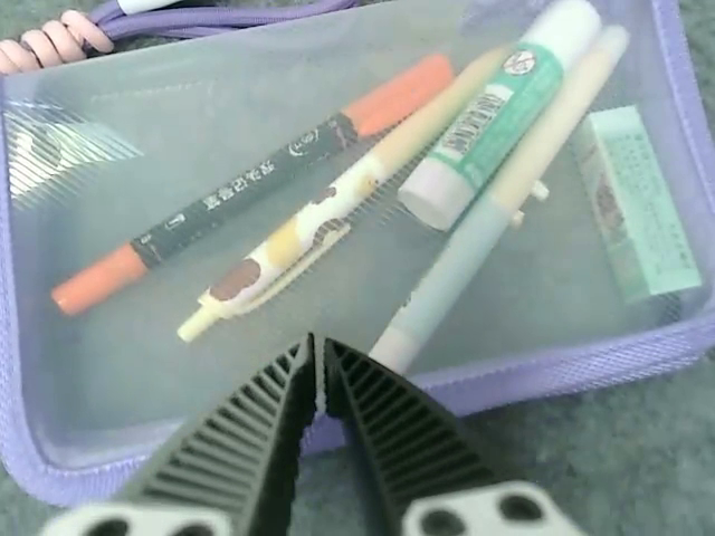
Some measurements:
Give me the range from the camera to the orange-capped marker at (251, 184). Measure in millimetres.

approximately 169mm

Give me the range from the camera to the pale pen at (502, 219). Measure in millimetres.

approximately 165mm

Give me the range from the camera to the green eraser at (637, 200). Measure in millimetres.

approximately 169mm

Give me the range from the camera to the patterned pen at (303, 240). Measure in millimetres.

approximately 163mm

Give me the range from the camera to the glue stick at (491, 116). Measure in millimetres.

approximately 165mm

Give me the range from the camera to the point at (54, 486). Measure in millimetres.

approximately 132mm

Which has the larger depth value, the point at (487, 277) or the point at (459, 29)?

the point at (459, 29)

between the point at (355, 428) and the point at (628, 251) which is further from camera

the point at (628, 251)

